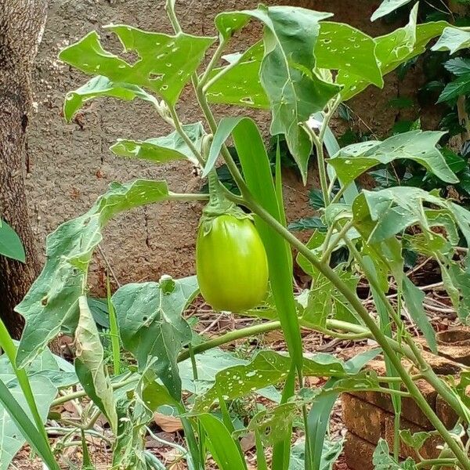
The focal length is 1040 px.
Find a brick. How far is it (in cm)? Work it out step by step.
Position in the image: (406, 403)
Endpoints: (352, 393), (435, 408)
Span in the image = sqrt((435 - 352)**2 + (408 - 393)**2) = 84 px
Actual span ~ 14.0 cm
Depth = focal length * actual span / span in the image = 1040 * 14.0 / 84 = 173.3 cm
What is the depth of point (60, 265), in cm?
98.1
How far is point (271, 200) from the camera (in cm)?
104.8
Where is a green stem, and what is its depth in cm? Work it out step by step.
Position in the image: (410, 341)
Endpoints: (343, 238), (465, 420)
Span in the image = sqrt((465 - 343)**2 + (420 - 238)**2) = 219 px
Actual span ~ 23.0 cm
Depth = focal length * actual span / span in the image = 1040 * 23.0 / 219 = 109.2 cm
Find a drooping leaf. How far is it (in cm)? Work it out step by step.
Position in the image: (268, 235)
Endpoints: (235, 117), (301, 366)
Span in the image = sqrt((301 - 235)**2 + (366 - 117)**2) = 258 px
Actual span ~ 26.2 cm
Depth = focal length * actual span / span in the image = 1040 * 26.2 / 258 = 105.6 cm
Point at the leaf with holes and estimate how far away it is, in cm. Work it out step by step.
Position in the image: (74, 265)
Endpoints: (17, 361), (138, 179)
Span in the image = sqrt((138 - 17)**2 + (361 - 179)**2) = 219 px
Actual span ~ 20.4 cm
Depth = focal length * actual span / span in the image = 1040 * 20.4 / 219 = 96.9 cm
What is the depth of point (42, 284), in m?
0.988
